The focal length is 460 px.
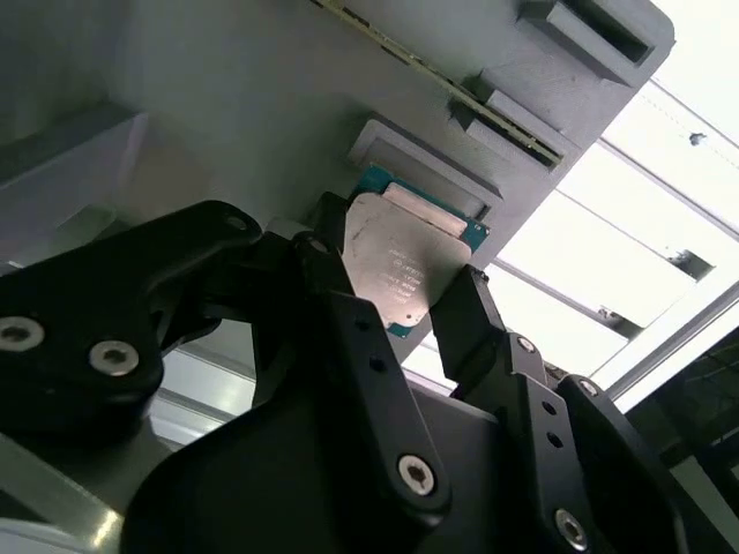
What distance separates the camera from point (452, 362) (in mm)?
139

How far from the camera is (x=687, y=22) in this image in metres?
0.149

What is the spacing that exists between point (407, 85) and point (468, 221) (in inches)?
2.02

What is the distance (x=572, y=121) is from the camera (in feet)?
0.522

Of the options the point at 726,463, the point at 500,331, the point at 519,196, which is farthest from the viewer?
the point at 726,463

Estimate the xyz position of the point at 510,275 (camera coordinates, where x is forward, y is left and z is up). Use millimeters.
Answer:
(202, -63, -1)

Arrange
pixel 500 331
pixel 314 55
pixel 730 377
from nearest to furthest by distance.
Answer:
1. pixel 500 331
2. pixel 314 55
3. pixel 730 377

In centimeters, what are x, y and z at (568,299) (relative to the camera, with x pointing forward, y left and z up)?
(21.0, -9.2, -1.2)

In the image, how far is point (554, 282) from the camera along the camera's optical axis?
204 mm

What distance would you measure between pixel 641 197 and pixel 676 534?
140 mm

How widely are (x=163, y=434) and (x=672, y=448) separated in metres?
1.742

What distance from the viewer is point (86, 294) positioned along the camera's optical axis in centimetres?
7.0

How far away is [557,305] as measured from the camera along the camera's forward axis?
210 mm

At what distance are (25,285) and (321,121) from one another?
0.115m

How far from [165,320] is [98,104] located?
0.366ft

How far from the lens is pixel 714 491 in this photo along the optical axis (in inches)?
53.48

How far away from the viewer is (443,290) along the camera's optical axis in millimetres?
158

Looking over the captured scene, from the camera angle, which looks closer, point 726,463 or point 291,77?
point 291,77

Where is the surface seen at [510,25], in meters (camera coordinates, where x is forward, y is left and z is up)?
(0.145, -0.046, 0.079)

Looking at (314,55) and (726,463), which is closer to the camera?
(314,55)

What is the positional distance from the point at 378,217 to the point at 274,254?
41mm

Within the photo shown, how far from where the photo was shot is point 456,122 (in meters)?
0.162

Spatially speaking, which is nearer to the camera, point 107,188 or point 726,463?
point 107,188
